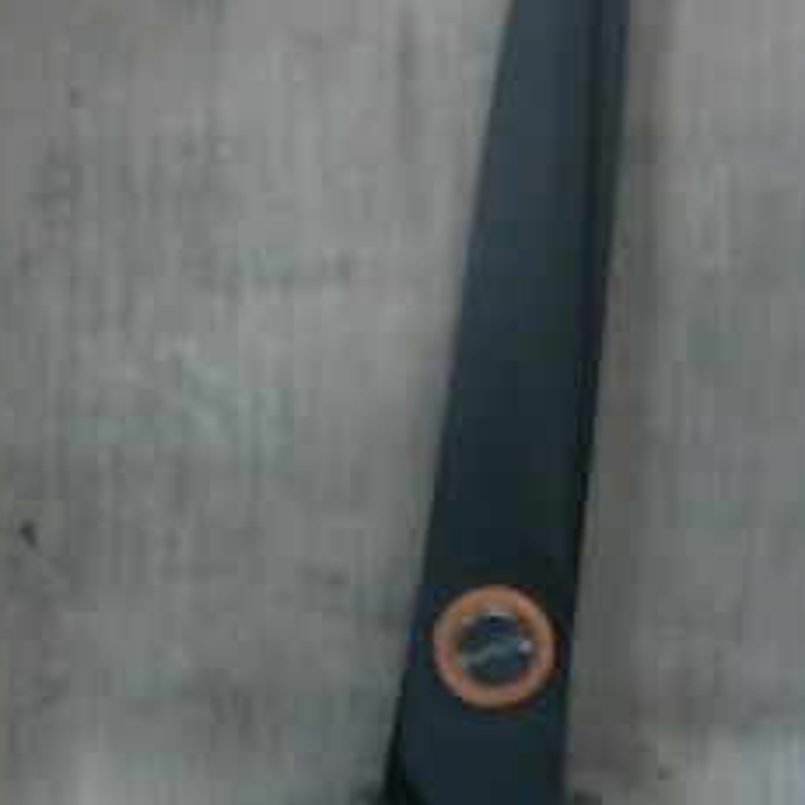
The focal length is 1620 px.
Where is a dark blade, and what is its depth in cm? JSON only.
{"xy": [470, 764], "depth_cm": 14.5}
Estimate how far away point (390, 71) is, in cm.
14.4
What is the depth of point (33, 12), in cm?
14.3
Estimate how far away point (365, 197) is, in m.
0.15
